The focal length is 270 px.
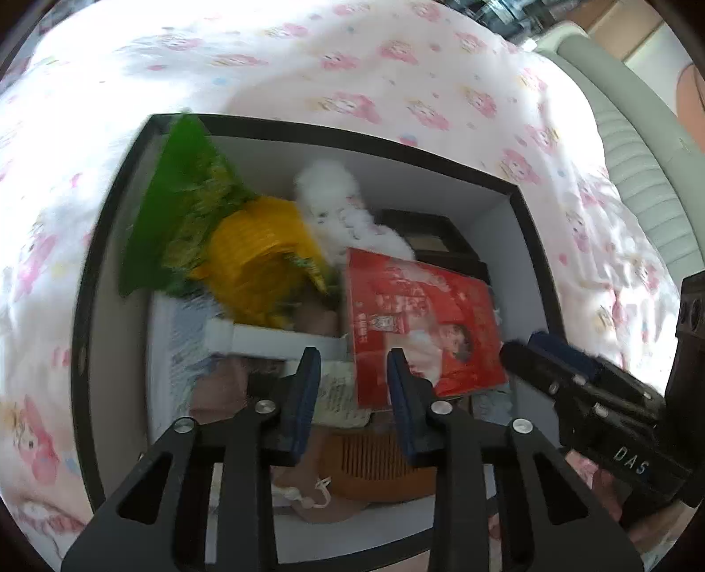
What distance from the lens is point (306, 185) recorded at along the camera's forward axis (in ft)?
0.542

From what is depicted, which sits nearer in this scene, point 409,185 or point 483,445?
point 483,445

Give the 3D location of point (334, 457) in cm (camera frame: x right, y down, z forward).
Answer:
(-1.0, 9.9, 13.4)

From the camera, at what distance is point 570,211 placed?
368 mm

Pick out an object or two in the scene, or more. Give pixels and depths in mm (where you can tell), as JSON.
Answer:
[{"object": "packet", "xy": [420, 326], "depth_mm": 161}, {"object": "box", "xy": [83, 334]}]

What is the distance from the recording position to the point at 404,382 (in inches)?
3.71

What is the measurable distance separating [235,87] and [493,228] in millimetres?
330

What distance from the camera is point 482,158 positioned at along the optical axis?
38.8cm

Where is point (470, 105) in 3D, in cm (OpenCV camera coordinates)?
(24.8, -37.9, 43.9)

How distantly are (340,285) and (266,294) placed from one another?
0.044m

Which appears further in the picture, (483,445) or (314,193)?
(314,193)

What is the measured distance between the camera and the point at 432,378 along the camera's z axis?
0.498ft

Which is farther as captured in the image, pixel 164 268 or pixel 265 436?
pixel 164 268

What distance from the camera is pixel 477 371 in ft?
0.559

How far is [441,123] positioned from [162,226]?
0.444 m

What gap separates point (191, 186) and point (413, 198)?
0.172 meters

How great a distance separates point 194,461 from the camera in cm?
5.5

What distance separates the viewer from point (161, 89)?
0.196 meters
